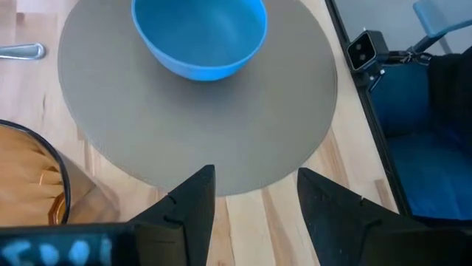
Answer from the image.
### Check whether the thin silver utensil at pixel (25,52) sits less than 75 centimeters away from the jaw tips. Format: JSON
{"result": true}

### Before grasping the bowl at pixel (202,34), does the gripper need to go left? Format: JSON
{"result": true}

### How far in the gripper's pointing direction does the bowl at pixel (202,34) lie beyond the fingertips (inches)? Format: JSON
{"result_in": 10.0}

